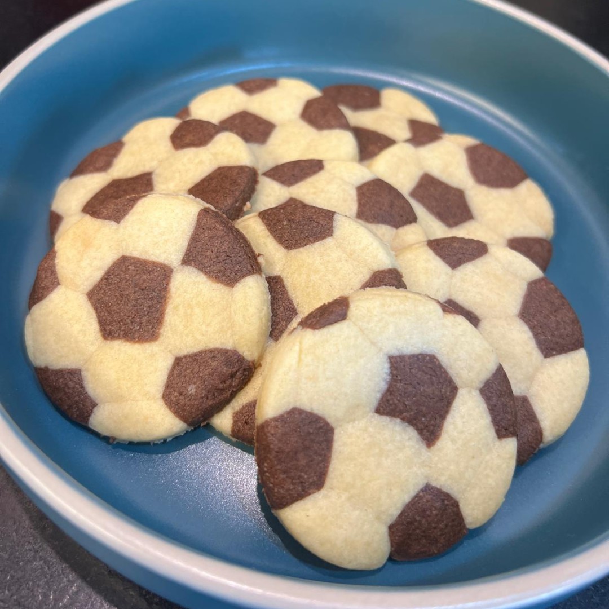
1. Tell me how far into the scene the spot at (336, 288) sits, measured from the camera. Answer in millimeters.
208 mm
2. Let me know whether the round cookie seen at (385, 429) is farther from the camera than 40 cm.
No
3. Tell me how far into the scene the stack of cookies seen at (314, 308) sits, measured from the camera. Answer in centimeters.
20.6 cm
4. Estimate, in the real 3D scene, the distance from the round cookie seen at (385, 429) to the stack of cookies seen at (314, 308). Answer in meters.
0.035 m
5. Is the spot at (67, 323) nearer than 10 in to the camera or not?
Yes
